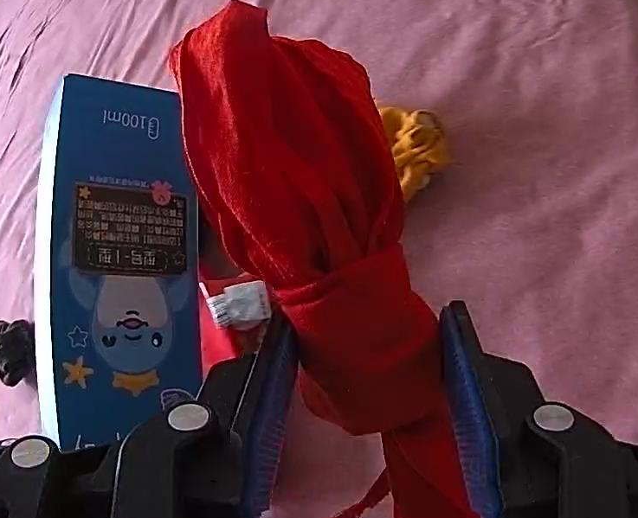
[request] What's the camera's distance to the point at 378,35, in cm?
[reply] about 44.6cm
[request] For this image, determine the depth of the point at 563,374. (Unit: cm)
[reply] about 29.1cm
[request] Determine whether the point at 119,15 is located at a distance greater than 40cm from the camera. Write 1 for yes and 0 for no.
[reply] 1
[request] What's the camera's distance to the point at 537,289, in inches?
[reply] about 12.4in
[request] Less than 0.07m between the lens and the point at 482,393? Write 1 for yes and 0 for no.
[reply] 0
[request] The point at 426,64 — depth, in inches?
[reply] about 16.2in
